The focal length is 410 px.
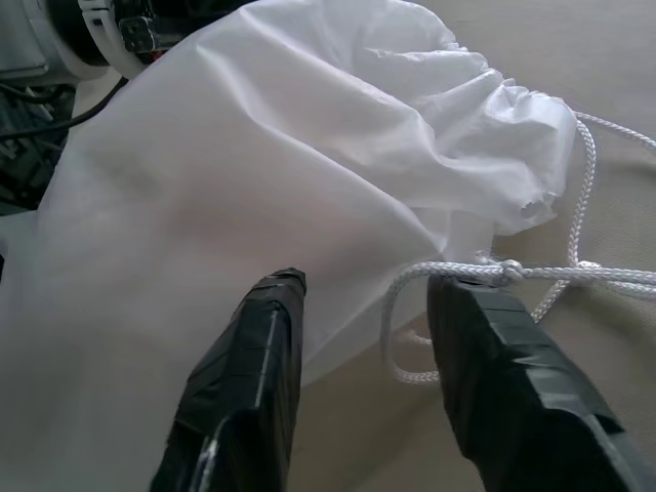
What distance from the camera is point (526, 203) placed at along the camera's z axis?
11.8 centimetres

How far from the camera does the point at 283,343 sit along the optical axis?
0.219 feet

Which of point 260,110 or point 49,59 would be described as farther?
point 49,59

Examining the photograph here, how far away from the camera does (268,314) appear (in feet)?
0.231

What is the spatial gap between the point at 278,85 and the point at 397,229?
0.058 m

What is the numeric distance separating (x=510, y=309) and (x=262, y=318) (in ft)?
0.141

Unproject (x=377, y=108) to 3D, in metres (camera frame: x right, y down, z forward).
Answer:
(0.017, -0.043, 0.125)

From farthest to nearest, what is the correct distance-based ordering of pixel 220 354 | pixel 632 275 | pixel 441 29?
pixel 441 29, pixel 632 275, pixel 220 354

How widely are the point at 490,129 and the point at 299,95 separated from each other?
0.062 meters

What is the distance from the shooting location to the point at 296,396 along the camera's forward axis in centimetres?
7.9

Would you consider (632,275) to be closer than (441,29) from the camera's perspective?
Yes

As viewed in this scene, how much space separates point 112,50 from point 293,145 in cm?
15.1

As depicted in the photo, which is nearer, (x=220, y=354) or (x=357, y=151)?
(x=220, y=354)

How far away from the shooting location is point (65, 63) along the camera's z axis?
0.208 m

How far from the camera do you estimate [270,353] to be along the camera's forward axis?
0.063 metres

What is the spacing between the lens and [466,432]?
0.071 meters

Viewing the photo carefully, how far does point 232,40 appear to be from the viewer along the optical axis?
12.6 cm

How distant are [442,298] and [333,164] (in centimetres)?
4.7

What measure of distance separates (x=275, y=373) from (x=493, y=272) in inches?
2.36

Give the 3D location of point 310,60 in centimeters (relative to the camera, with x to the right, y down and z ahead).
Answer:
(-0.3, -5.8, 12.5)

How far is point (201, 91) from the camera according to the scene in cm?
11.9

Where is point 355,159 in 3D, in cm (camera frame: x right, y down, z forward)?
(1.0, -2.6, 12.1)

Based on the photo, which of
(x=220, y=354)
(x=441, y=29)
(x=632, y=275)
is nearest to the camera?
(x=220, y=354)
